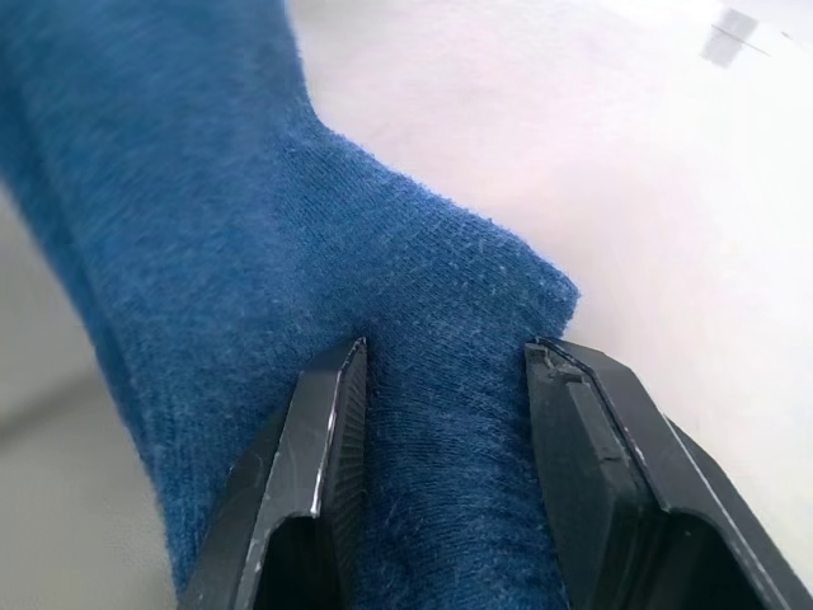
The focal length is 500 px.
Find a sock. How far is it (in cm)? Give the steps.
Position in the image: (221, 238)
Endpoints: (75, 304), (573, 304)
Size in pixels = 573 - 75 = 498 px
Physical size: about 8.9 cm
Distance from the camera = focal length * physical size / size in pixels = 500 * 8.9 / 498 = 8.9 cm
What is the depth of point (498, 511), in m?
0.08
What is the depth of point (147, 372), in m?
0.08
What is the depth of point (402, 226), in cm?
10.3
